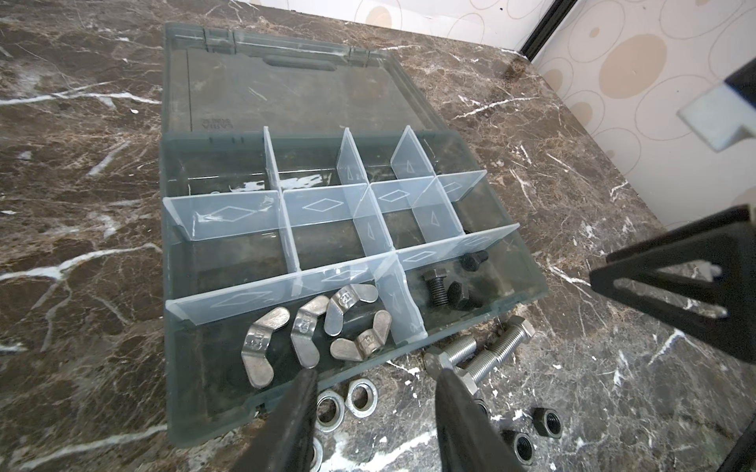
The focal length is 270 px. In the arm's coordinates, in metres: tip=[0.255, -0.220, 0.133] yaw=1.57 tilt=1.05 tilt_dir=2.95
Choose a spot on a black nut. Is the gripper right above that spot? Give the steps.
Black nut: at (547, 421)
Where the gripper would land: (319, 400)
Error right in the image ≈ 0.200 m
Error up in the image ≈ -0.016 m
Image right, in the arm's axes = (cos(yaw), sin(yaw)) = (cos(1.57), sin(1.57)) = (0.001, 1.000)
Image up, in the arm's axes = (-sin(yaw), cos(yaw)) = (-1.000, 0.001)
Move = error right × image right + error up × image up = 0.200 × (0.001, 1.000) + (-0.016) × (-1.000, 0.001) = (0.016, 0.200) m
New position = tip + move = (0.255, -0.220) + (0.016, 0.200) = (0.271, -0.020) m
Distance to move = √(0.016² + 0.200²) = 0.201 m
Lined up (within 0.02 m)? 0.201 ≥ 0.02, so no
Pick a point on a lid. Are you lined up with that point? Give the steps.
Lid: at (245, 81)
Where the gripper would land: (319, 400)
Error right in the image ≈ -0.121 m
Error up in the image ≈ 0.312 m
Image right, in the arm's axes = (cos(yaw), sin(yaw)) = (cos(1.57), sin(1.57)) = (0.001, 1.000)
Image up, in the arm's axes = (-sin(yaw), cos(yaw)) = (-1.000, 0.001)
Move = error right × image right + error up × image up = -0.121 × (0.001, 1.000) + 0.312 × (-1.000, 0.001) = (-0.312, -0.121) m
New position = tip + move = (0.255, -0.220) + (-0.312, -0.121) = (-0.057, -0.341) m
Distance to move = √((-0.312)² + (-0.121)²) = 0.335 m
Lined up (within 0.02 m)? 0.335 ≥ 0.02, so no
